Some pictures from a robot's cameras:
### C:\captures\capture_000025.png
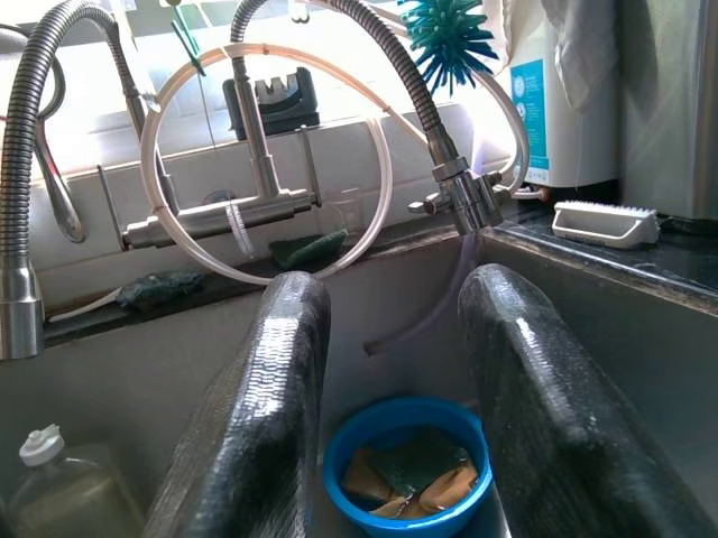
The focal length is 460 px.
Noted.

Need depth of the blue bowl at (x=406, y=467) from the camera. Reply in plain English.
I'd estimate 42.7 cm.

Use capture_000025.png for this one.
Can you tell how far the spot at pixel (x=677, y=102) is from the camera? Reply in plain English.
31.7 cm from the camera.

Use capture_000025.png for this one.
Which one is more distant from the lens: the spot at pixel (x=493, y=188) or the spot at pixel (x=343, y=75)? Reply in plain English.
It's the spot at pixel (x=343, y=75).

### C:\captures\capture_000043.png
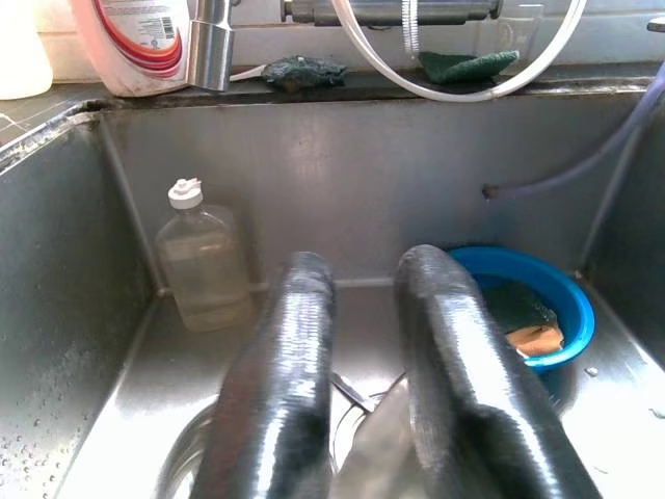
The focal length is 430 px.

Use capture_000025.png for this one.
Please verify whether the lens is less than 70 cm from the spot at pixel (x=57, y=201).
Yes.

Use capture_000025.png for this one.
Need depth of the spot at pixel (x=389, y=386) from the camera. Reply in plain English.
It's 48.7 cm away.

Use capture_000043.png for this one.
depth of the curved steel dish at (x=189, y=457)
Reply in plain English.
Around 31.7 cm.

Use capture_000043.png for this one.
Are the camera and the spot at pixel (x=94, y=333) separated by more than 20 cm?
Yes.

